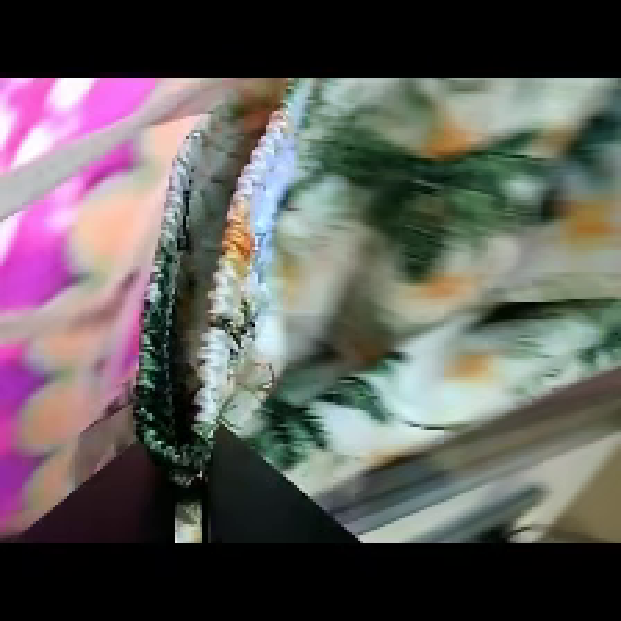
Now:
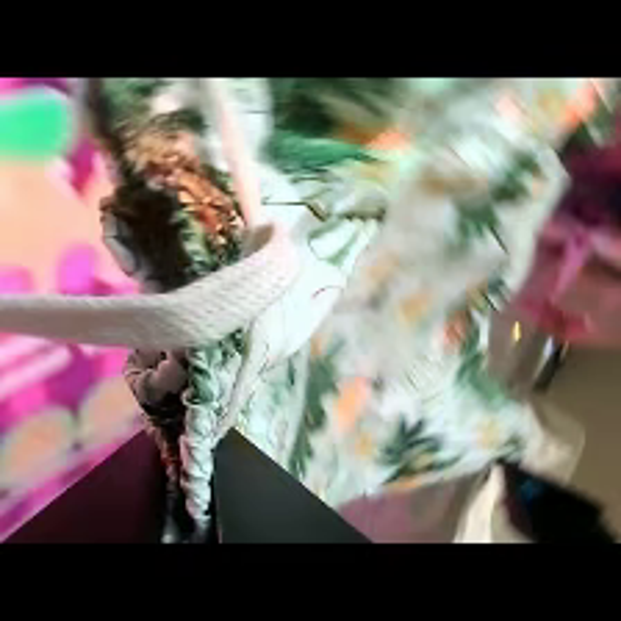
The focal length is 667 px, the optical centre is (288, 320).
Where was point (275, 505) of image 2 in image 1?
on the gripper
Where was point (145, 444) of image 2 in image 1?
on the gripper
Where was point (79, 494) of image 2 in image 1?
on the gripper
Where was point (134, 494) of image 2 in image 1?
on the gripper
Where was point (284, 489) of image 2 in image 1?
on the gripper
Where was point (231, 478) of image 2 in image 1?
on the gripper
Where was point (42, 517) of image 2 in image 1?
on the gripper
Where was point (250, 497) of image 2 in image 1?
on the gripper
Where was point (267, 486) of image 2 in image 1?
on the gripper
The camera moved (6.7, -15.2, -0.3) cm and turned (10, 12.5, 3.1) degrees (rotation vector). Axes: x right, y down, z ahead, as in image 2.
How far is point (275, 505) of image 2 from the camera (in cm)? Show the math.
In image 1: it moves with the camera, so can't triangulate
Depth by eye ≈ 11.2 cm
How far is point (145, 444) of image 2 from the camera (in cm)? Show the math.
In image 1: it moves with the camera, so can't triangulate
Depth by eye ≈ 13.5 cm
